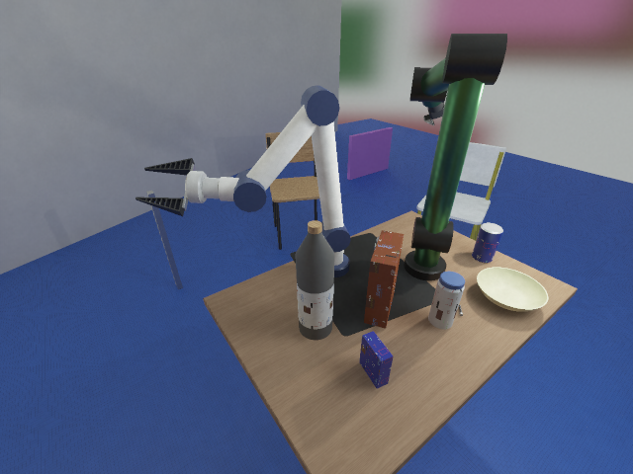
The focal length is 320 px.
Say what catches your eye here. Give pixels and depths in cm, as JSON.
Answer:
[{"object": "box", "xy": [383, 278], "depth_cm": 74.5}, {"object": "bottle", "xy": [315, 283], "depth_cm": 69.7}, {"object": "bowl", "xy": [511, 289], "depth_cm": 94.3}]

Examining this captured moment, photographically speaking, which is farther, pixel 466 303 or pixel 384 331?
pixel 466 303

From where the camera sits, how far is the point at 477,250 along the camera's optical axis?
1.056 m

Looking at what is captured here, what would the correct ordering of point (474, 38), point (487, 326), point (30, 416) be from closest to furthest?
point (474, 38) < point (487, 326) < point (30, 416)

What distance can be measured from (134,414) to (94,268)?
55.24 inches

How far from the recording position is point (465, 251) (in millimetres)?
1120

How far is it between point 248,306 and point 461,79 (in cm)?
76.7

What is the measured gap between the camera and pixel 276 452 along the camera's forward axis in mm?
1351

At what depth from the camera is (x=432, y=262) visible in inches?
38.37

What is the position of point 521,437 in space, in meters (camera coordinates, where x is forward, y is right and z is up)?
(1.397, 0.903, -0.886)

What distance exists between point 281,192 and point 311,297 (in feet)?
6.134

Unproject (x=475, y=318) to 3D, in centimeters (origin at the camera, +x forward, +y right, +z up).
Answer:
(85.5, 42.7, -22.0)

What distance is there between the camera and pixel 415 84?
965 millimetres

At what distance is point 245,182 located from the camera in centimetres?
74.2

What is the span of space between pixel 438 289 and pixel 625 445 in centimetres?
142.0

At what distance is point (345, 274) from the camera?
1007mm

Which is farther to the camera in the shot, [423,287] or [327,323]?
[423,287]

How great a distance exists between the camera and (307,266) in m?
0.675
